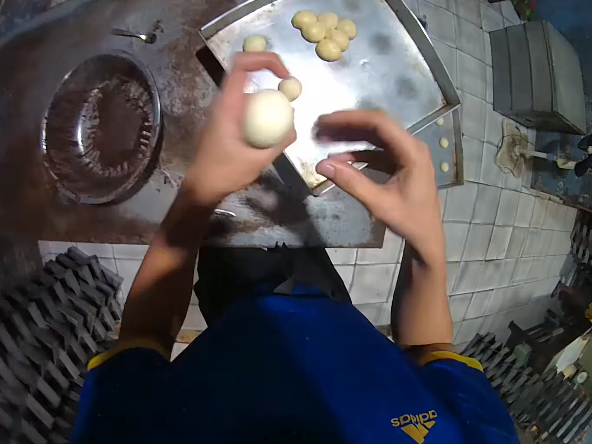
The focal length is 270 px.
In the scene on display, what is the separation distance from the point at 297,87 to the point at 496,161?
1811mm

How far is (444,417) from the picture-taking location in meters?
0.179

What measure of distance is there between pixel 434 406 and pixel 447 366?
0.082 m

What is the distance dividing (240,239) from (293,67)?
1.426ft

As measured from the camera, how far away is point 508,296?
1978 mm

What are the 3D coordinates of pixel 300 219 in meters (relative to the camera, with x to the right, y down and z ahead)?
(0.012, -0.005, 0.692)

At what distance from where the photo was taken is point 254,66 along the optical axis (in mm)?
187

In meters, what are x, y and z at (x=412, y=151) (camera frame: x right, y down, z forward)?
(0.096, -0.059, 0.204)

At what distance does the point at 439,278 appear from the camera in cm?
27.9

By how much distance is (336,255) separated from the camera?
157.9cm

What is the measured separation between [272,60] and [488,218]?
2096 millimetres

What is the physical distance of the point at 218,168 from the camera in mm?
231

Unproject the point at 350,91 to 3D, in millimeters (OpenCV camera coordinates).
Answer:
(127, -303, 569)

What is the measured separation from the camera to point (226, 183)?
24.4 centimetres

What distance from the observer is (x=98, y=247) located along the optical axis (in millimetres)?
1345

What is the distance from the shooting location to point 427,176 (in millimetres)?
212
